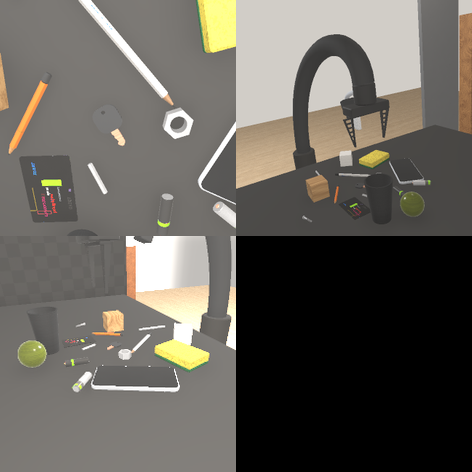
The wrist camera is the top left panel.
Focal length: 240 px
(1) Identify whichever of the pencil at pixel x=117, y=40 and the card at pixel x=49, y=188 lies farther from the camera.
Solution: card
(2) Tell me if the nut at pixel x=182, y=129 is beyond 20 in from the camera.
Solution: no
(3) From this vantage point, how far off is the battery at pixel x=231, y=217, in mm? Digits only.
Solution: 246
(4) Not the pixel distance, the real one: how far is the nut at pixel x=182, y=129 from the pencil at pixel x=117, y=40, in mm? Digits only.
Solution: 103
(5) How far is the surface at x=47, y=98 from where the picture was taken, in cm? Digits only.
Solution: 24.2
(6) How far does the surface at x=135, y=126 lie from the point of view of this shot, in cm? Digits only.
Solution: 24.3
